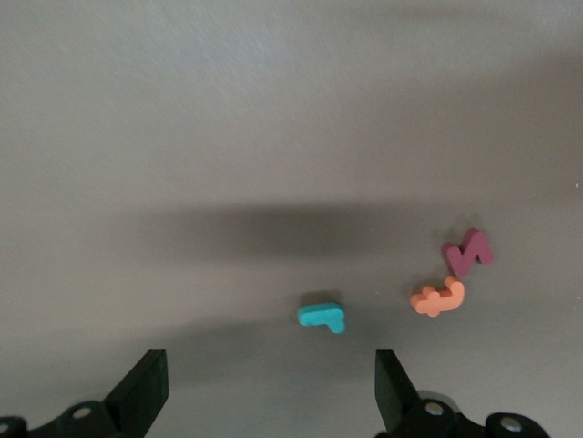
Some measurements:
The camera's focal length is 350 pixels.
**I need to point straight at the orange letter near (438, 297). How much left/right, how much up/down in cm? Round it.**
Right 10cm and up 1cm

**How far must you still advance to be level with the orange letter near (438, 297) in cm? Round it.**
About 5cm

